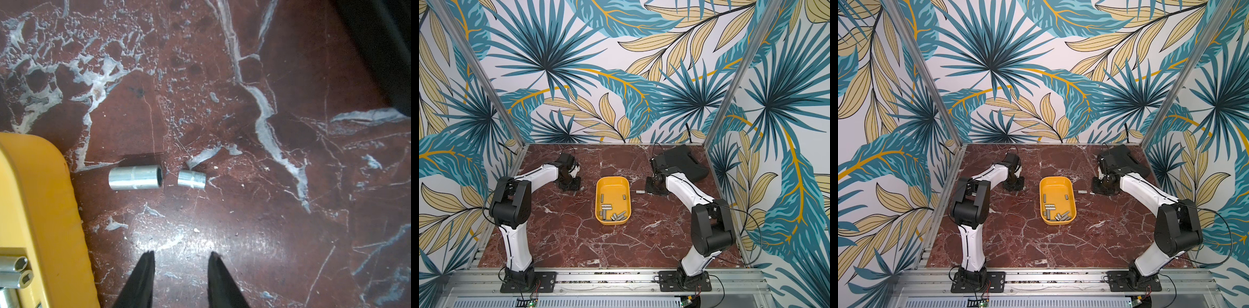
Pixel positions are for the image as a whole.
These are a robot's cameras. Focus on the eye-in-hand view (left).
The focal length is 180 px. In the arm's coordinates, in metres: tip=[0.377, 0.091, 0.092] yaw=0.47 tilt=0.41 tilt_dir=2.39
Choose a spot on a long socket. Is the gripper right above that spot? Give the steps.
Long socket: at (135, 177)
Going straight down, the gripper lands at: (192, 208)
Gap right in the picture ≈ -0.049 m
Gap up in the picture ≈ 0.028 m
Picture right, in the arm's axes = (cos(yaw), sin(yaw)) = (cos(0.47), sin(0.47)) = (0.892, 0.453)
Picture up, in the arm's axes = (-sin(yaw), cos(yaw)) = (-0.453, 0.892)
Move = gap right × picture right + gap up × picture up = -0.049 × (0.892, 0.453) + 0.028 × (-0.453, 0.892) = (-0.056, 0.003) m
New position = tip + move = (0.377, 0.091) + (-0.056, 0.003) = (0.321, 0.094) m
Length of the move = √((-0.056)² + 0.003²) = 0.056 m
Lined up (within 0.02 m)? 0.056 ≥ 0.02, so no
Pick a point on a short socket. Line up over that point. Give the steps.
Short socket: at (192, 179)
Going straight down, the gripper lands at: (192, 208)
Gap right in the picture ≈ 0.001 m
Gap up in the picture ≈ 0.028 m
Picture right, in the arm's axes = (cos(yaw), sin(yaw)) = (cos(0.47), sin(0.47)) = (0.892, 0.453)
Picture up, in the arm's axes = (-sin(yaw), cos(yaw)) = (-0.453, 0.892)
Move = gap right × picture right + gap up × picture up = 0.001 × (0.892, 0.453) + 0.028 × (-0.453, 0.892) = (-0.012, 0.025) m
New position = tip + move = (0.377, 0.091) + (-0.012, 0.025) = (0.365, 0.116) m
Length of the move = √((-0.012)² + 0.025²) = 0.028 m
Lined up before the move (within 0.02 m)? 0.028 ≥ 0.02, so no
